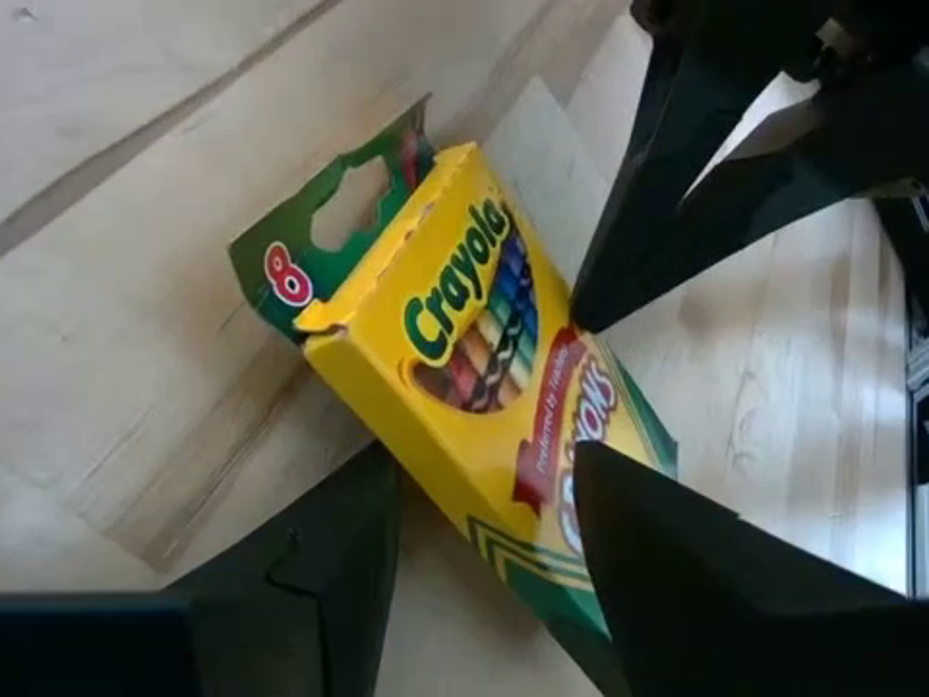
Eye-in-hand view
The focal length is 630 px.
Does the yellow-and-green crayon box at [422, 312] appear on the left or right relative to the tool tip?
Left, judging by the image.
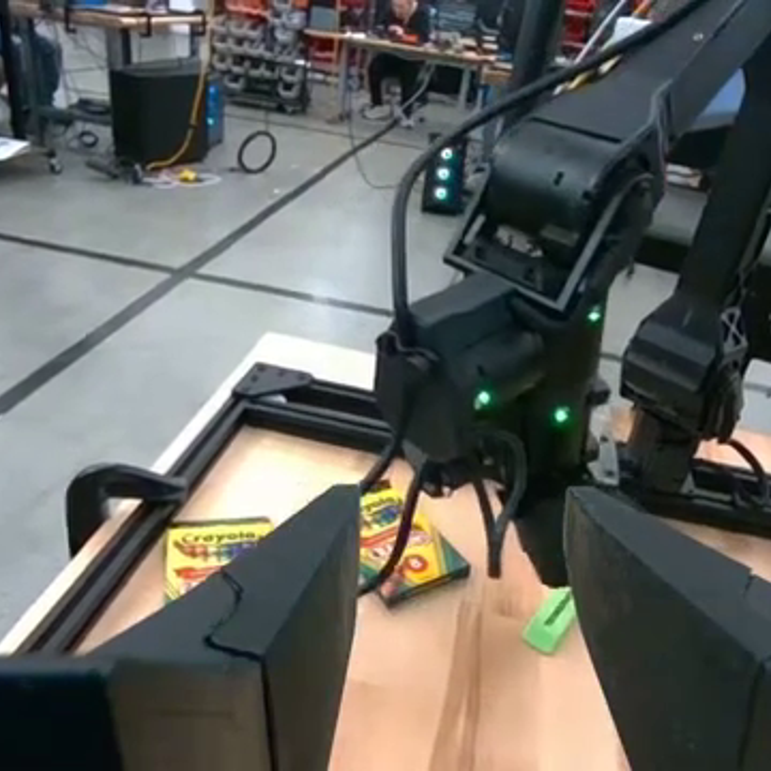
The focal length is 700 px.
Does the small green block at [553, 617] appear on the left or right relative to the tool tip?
Right, judging by the image.
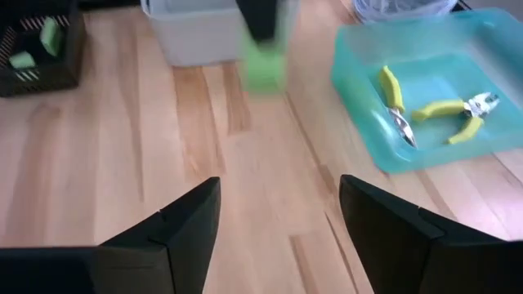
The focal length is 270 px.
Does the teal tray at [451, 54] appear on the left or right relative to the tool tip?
Right, judging by the image.
